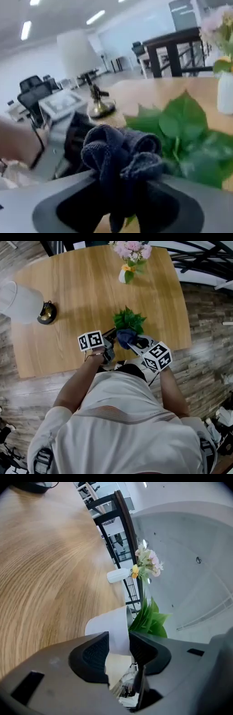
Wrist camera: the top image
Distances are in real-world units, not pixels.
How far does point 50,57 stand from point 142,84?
220.46 inches

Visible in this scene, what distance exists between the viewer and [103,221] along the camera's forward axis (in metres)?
0.192

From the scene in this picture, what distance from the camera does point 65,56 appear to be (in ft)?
1.380

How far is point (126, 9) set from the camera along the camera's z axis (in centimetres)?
410.7

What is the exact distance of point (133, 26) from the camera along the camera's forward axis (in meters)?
4.385

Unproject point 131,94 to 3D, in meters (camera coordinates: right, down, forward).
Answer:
(0.081, -0.122, 0.674)

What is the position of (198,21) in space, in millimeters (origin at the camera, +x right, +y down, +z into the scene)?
(2806, -3257, 3138)

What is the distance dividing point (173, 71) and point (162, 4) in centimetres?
477.8

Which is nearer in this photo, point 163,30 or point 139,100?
point 139,100

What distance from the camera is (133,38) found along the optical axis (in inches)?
184.74

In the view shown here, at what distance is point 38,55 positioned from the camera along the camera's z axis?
4.451 meters

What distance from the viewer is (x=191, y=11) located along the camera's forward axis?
3030 millimetres

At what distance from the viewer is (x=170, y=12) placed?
11.157 feet

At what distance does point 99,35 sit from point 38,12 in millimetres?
3040

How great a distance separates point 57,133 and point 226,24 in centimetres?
41.0

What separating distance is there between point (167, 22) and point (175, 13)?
43.2 cm

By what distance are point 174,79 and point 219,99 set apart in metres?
0.404

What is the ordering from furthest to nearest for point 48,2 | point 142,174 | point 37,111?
point 48,2
point 37,111
point 142,174

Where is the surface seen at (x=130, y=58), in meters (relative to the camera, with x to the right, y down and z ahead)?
(0.628, -2.634, 5.326)

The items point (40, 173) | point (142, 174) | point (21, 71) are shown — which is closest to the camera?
point (142, 174)

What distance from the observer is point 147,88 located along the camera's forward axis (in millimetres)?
679

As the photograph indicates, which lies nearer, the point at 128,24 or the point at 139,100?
the point at 139,100
